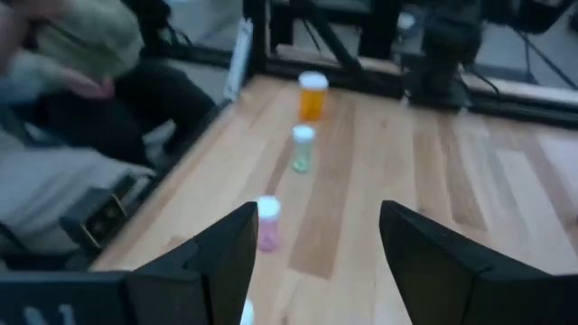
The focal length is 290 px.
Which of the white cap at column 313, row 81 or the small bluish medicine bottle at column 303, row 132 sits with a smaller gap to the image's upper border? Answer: The white cap.
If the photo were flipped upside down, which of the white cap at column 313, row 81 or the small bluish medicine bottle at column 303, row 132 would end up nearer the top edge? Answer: The small bluish medicine bottle.
